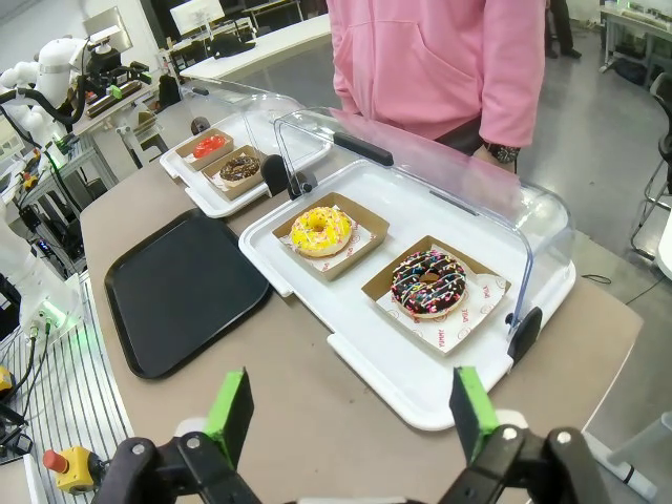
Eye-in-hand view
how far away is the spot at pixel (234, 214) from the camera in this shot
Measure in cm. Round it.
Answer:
The spot at pixel (234, 214) sits about 71 cm away.
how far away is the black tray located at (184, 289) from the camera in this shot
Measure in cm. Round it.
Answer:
The black tray located at (184, 289) sits about 60 cm away.
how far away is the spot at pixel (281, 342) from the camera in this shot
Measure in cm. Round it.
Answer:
The spot at pixel (281, 342) sits about 48 cm away.
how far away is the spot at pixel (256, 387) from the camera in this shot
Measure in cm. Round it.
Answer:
The spot at pixel (256, 387) sits about 44 cm away.
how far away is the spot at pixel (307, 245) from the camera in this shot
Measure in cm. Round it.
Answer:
The spot at pixel (307, 245) sits about 55 cm away.
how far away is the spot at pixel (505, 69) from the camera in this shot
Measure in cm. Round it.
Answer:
The spot at pixel (505, 69) sits about 47 cm away.
